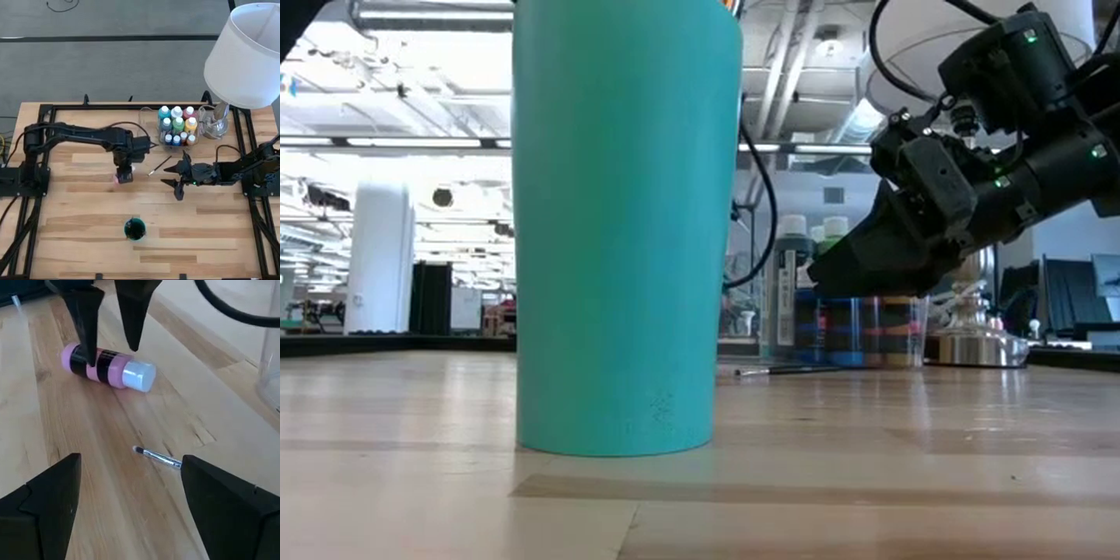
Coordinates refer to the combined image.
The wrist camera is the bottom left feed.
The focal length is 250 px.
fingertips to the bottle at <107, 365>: 5.7 inches
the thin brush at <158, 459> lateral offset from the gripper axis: right: 1.1 inches
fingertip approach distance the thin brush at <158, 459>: 2.8 inches
